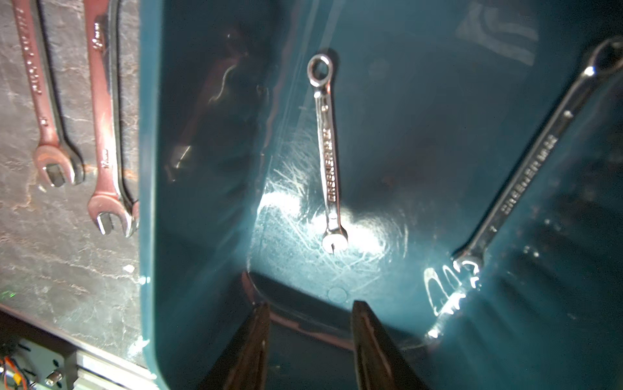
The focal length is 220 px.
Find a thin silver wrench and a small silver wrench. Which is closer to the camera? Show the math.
Thin silver wrench: pixel (109, 201), depth ≈ 15.2 cm
Small silver wrench: pixel (336, 237), depth ≈ 13.1 cm
Comparison: 13.1 < 15.2
Answer: small silver wrench
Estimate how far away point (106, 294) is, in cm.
18.6
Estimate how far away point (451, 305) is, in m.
0.129
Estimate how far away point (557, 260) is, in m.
0.091
